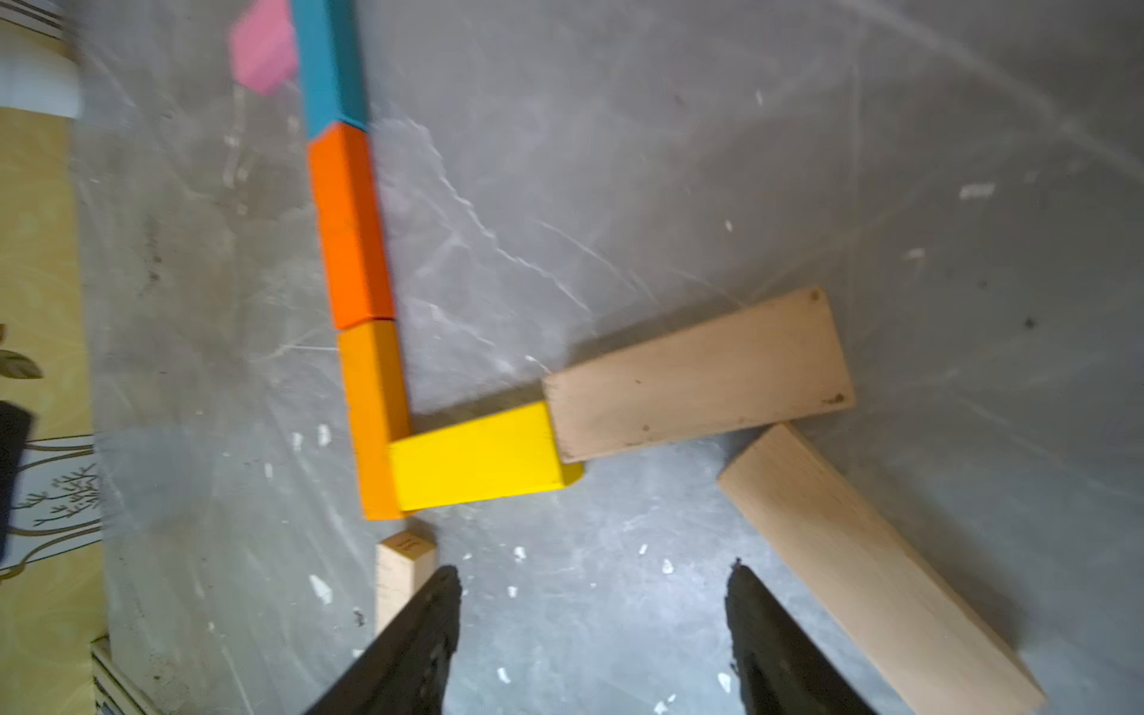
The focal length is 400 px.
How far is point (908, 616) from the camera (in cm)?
10.0
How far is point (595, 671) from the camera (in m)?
0.156
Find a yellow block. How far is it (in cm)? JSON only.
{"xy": [490, 457], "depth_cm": 15.5}
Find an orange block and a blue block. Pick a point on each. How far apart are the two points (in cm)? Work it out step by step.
Orange block: at (339, 170), depth ≈ 19.1 cm
Blue block: at (323, 25), depth ≈ 19.0 cm
Gap in the image plane ≈ 6.3 cm
Depth gap = 19.1 − 19.0 = 0.1 cm
Distance = √(gap in the image plane² + depth gap²) = √(6.3² + 0.1²) = 6.3 cm
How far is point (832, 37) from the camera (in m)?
0.112
